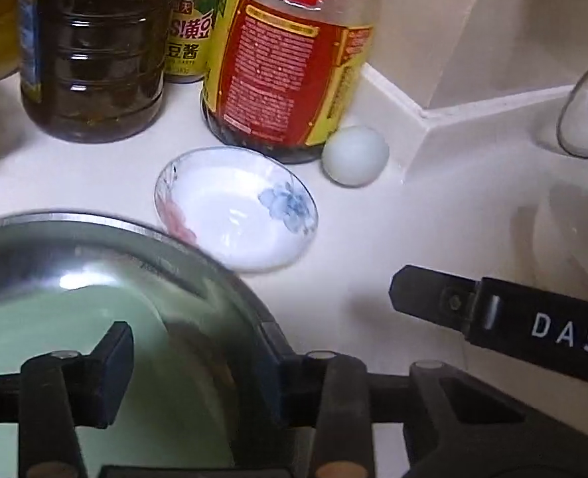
What's the camera depth reading for point (151, 147)?
A. 0.35 m
B. 0.24 m
A. 0.35 m
What's the camera depth reading for point (144, 403)?
A. 0.34 m
B. 0.22 m
B. 0.22 m
What's the camera depth reading for point (254, 281)?
A. 1.01 m
B. 0.55 m
C. 1.87 m
D. 0.29 m
D. 0.29 m
What's the camera depth reading for point (52, 330)?
A. 0.05 m
B. 0.22 m
C. 0.08 m
D. 0.13 m
B. 0.22 m
What's the camera depth reading for point (488, 417)?
A. 0.17 m
B. 0.08 m
B. 0.08 m
What's the camera depth reading for point (428, 102)?
A. 0.37 m
B. 0.18 m
A. 0.37 m
